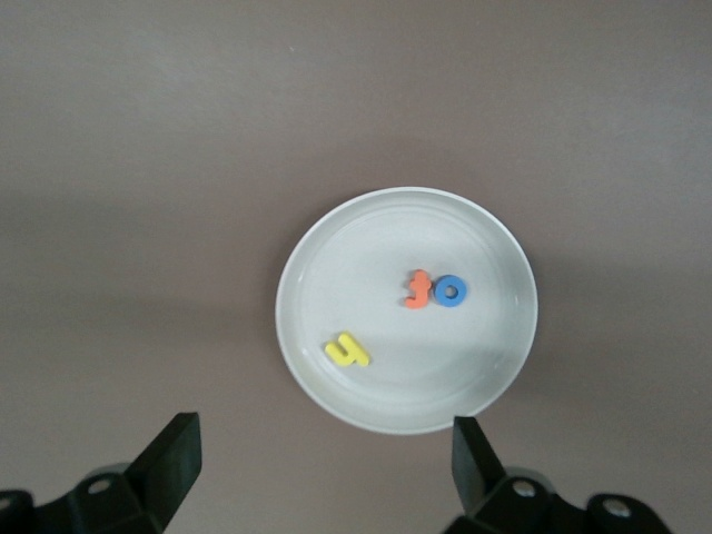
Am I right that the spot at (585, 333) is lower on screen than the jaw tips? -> No.
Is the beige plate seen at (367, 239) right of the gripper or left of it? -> Right.
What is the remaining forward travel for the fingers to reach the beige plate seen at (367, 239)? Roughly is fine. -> 0.18 metres.
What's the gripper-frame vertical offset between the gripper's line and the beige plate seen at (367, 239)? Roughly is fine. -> Up by 0.06 metres.
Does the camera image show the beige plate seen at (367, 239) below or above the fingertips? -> Above.
